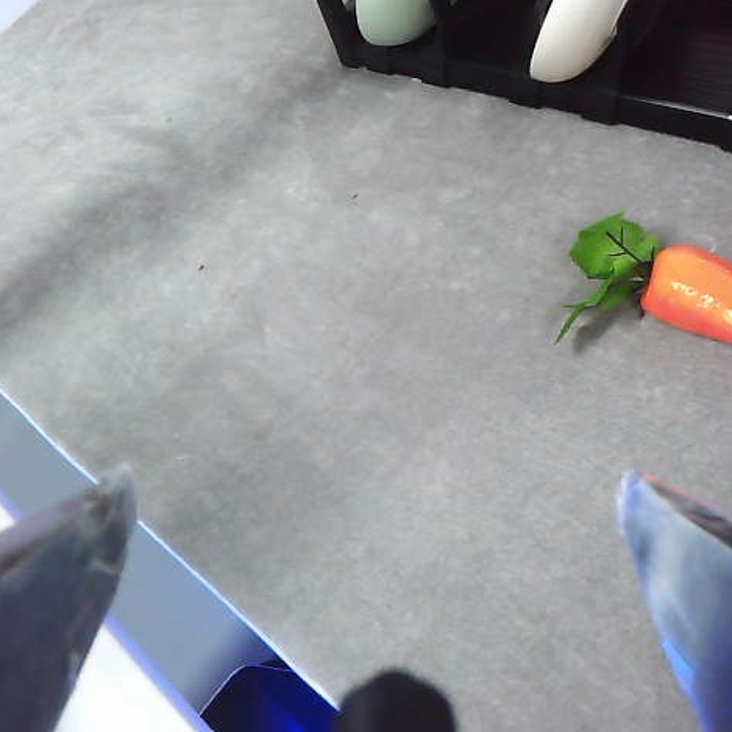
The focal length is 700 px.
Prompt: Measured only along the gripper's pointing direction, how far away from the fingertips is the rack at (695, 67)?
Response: Roughly 15.4 in ahead of the tips.

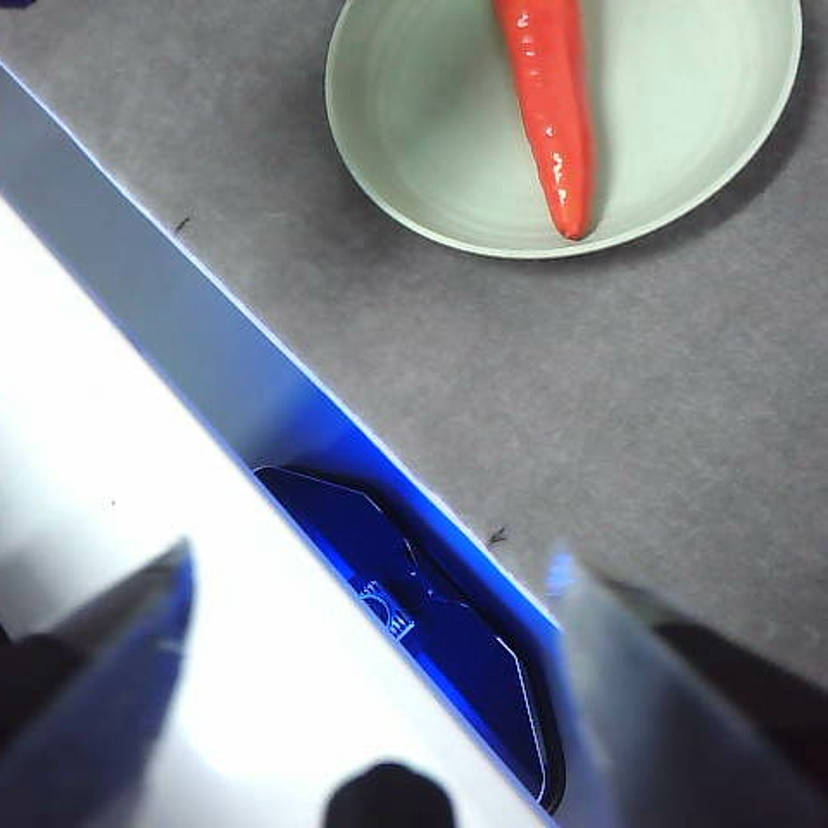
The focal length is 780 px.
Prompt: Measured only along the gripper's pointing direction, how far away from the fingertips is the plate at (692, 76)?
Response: Roughly 9.8 in ahead of the tips.

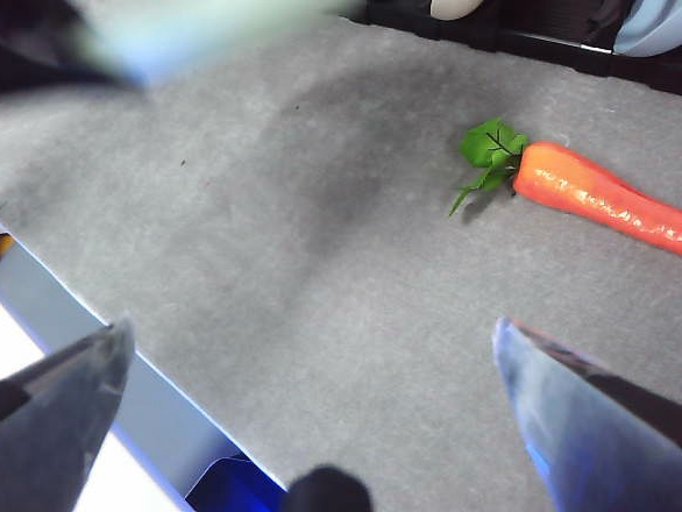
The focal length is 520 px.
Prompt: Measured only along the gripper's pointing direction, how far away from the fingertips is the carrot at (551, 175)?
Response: Roughly 8.7 in ahead of the tips.

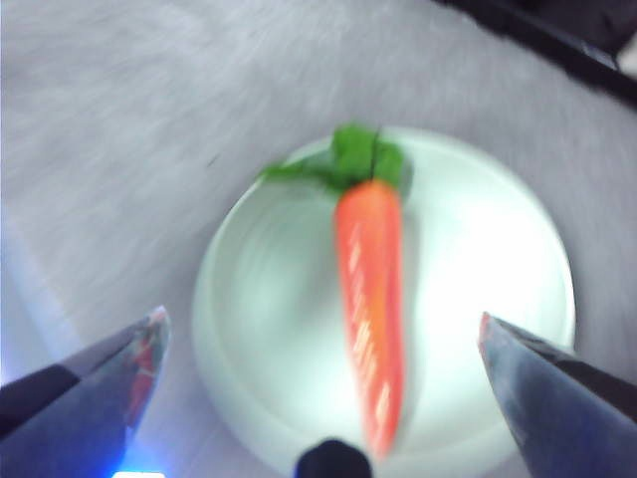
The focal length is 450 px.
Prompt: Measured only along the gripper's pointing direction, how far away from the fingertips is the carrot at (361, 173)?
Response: Roughly 5.6 in ahead of the tips.

